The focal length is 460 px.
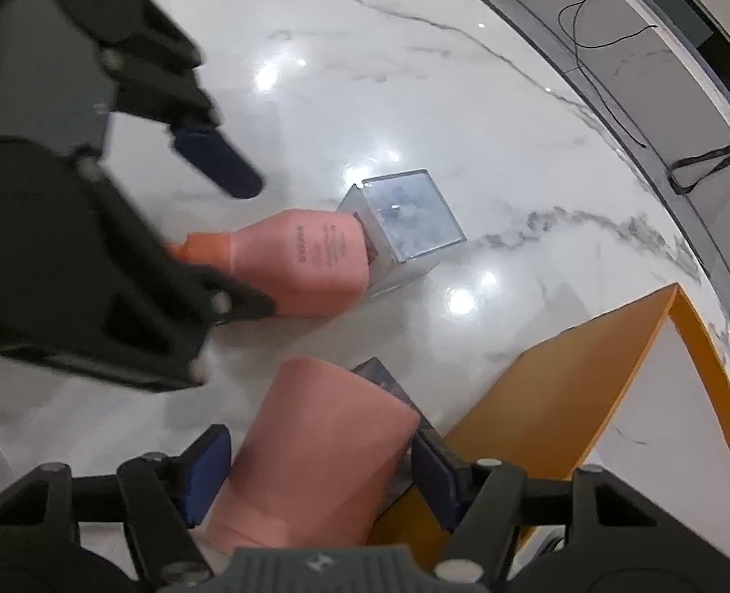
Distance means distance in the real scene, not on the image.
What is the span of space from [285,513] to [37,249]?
0.089m

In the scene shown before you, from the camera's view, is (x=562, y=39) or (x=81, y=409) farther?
(x=562, y=39)

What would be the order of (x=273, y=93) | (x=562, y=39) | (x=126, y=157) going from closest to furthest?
(x=126, y=157) < (x=273, y=93) < (x=562, y=39)

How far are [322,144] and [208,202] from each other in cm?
8.3

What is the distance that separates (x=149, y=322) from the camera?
10.4 cm

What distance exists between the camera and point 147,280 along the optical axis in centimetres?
11.5

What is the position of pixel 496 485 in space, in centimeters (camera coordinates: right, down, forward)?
(2.7, 3.7, 8.6)

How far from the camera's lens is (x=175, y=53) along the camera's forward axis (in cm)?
13.9

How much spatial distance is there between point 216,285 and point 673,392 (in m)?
0.227

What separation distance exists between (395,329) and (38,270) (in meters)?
0.199

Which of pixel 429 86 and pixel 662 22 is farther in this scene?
pixel 662 22

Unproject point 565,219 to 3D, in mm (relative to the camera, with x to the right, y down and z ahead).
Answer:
(159, -62, 344)

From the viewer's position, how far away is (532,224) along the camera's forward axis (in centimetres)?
32.5

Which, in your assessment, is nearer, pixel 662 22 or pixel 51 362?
pixel 51 362

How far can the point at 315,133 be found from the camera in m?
0.283

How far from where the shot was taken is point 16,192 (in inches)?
2.71

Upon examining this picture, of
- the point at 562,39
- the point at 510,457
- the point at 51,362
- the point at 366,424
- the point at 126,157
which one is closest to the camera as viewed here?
the point at 51,362

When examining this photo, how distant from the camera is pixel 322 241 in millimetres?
205

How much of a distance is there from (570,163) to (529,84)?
0.306 ft

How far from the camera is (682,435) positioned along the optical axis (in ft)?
0.694

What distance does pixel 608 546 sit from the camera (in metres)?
0.057

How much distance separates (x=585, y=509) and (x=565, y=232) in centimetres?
30.6

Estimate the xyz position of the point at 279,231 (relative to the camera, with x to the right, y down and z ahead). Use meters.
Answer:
(-0.037, -0.028, 0.201)
